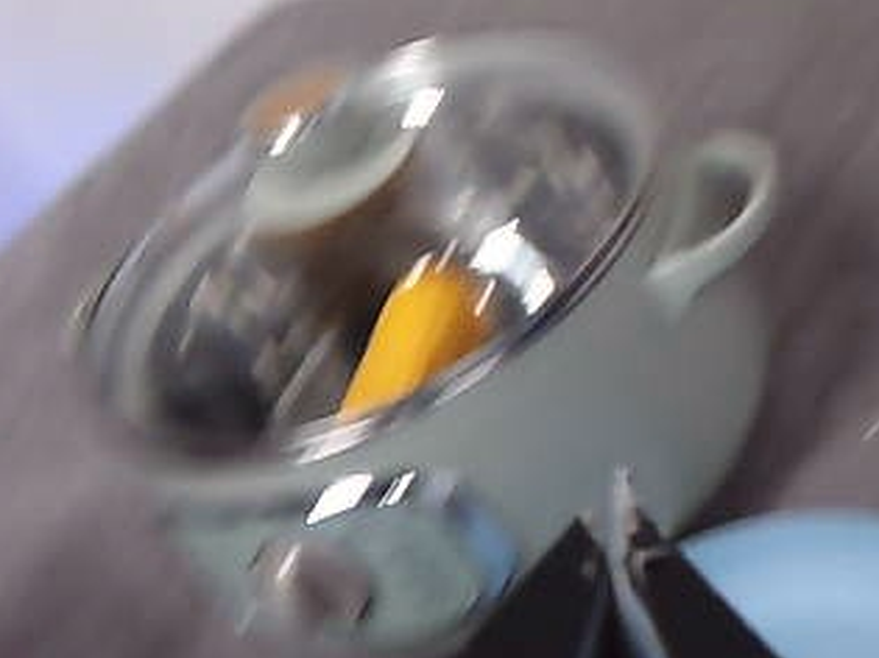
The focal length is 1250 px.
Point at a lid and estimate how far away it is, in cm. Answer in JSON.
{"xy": [341, 238], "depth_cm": 56.7}
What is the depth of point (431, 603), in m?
0.417
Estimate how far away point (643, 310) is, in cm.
41.4
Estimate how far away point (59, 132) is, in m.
1.451
